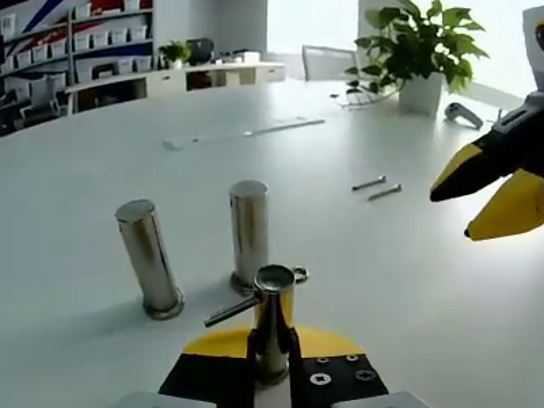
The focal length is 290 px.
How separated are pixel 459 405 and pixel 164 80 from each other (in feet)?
9.17

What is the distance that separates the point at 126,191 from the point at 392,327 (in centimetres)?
26.7

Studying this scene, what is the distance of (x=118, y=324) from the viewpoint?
0.14 metres

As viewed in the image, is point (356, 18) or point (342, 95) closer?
point (342, 95)

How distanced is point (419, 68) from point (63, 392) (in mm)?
862

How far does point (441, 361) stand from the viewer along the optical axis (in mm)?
116

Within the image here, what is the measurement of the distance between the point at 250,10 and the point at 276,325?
16.223 feet

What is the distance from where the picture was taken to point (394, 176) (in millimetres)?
315

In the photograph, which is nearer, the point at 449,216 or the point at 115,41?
the point at 449,216

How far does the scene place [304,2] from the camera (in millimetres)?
3015

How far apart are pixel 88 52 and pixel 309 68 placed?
12.702ft

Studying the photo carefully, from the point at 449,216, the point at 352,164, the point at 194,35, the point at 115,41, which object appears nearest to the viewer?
the point at 449,216

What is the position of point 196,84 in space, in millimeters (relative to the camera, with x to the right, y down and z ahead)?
(-993, -1571, 3461)

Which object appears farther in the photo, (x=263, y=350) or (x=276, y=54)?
(x=276, y=54)

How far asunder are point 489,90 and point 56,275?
8.847ft

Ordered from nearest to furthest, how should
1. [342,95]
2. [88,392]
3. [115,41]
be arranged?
[88,392] < [342,95] < [115,41]

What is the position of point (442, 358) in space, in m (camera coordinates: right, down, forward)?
(0.091, 0.082, 0.117)

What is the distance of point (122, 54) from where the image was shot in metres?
3.69

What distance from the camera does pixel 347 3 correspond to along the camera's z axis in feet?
8.30

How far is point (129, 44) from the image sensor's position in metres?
3.62

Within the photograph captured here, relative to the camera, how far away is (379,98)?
0.86 metres

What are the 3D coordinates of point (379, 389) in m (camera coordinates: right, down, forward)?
(0.029, 0.050, 0.062)

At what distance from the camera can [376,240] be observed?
0.21 metres
